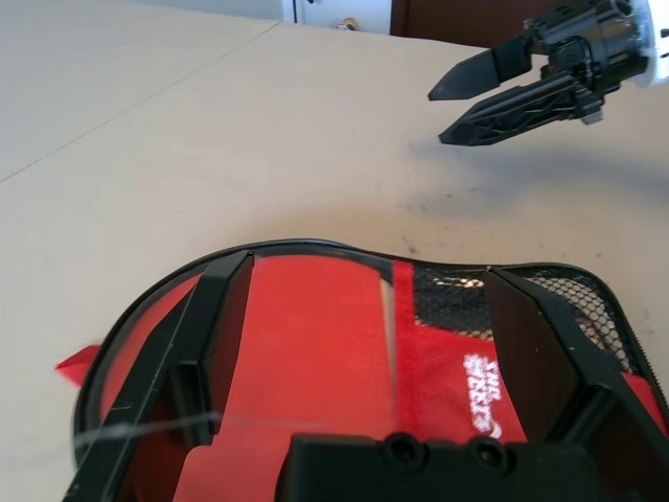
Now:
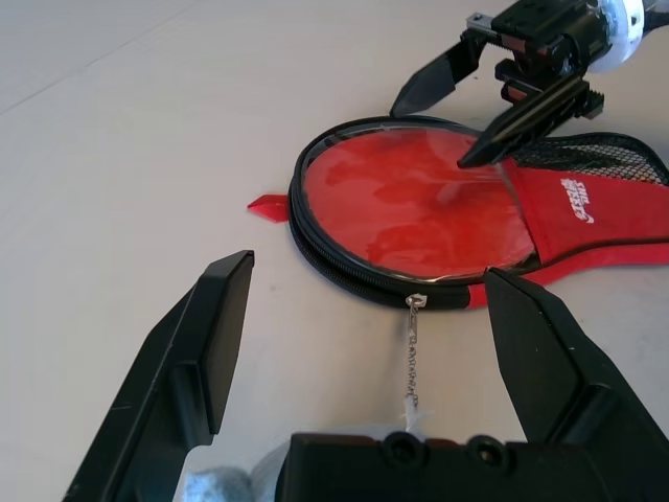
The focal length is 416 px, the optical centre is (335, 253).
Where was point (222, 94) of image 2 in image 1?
[92, 204]
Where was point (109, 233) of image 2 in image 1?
out of view
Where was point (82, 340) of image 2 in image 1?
out of view
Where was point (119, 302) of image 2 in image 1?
out of view
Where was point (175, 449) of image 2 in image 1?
on the gripper
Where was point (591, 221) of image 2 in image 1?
hidden
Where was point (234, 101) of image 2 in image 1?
[101, 215]
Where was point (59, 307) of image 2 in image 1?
out of view
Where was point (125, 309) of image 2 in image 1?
out of view
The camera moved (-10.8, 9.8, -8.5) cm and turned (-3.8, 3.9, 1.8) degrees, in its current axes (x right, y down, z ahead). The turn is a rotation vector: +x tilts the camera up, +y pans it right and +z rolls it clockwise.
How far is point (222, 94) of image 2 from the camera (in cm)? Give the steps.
Match in image 1: (92, 204)
Lens distortion: small
Without the rotation = (92, 204) rotated by (3.8, -3.9, -1.8) degrees = (48, 182)
Shift in x = 48 - 222 = -174 px
Pixels from centre = 48 - 335 = -287 px
Depth = (focal length × move right - pixels from centre × move ahead) / shift = (416 × (-10.8) - (-287) × (-8.5)) / (-174) = (-4492.8 - 2439.5) / (-174) = -6932.3 / (-174) = 39.8 cm
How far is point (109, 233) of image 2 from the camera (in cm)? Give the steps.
Match in image 1: out of view, so can't triangulate
Depth by eye ≈ 27.2 cm
